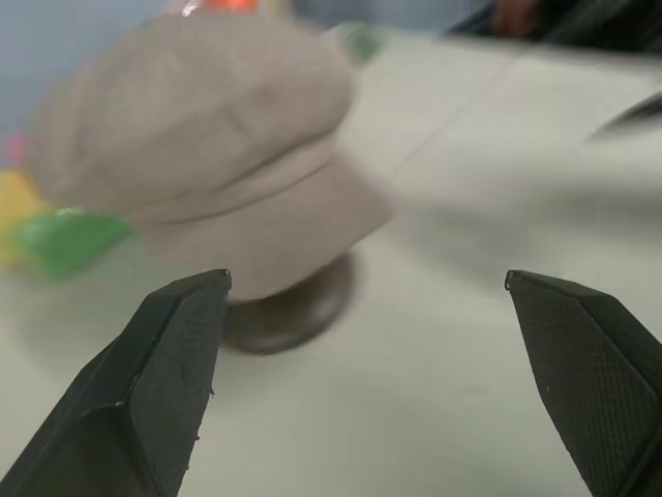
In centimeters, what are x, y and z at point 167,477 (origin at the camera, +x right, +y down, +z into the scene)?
(-2.7, 3.8, 6.7)

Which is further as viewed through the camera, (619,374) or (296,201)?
(296,201)

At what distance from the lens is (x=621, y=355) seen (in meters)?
0.064

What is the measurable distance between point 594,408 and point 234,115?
0.576 feet

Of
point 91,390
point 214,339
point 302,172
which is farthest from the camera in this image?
point 302,172

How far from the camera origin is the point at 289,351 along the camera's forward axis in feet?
1.019

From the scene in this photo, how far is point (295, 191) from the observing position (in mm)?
239

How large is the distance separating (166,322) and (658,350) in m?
0.080

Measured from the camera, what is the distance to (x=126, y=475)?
0.197 feet

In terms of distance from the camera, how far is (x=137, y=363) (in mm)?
62

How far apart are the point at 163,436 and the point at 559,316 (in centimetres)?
7.7

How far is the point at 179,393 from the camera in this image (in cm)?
7.2

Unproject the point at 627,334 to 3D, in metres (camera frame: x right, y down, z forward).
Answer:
(0.050, 0.014, 0.067)

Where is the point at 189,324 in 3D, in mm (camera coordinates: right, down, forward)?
(-27, 14, 77)

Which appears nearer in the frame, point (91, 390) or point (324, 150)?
point (91, 390)

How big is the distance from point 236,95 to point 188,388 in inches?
5.86

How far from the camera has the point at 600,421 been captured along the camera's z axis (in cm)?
6.9

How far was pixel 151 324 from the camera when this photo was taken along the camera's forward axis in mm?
69

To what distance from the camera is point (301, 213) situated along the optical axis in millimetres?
239

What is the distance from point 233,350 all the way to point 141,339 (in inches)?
10.16

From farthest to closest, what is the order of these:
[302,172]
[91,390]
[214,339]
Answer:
1. [302,172]
2. [214,339]
3. [91,390]

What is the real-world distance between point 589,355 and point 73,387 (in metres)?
0.085

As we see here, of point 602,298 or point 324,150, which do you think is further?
point 324,150
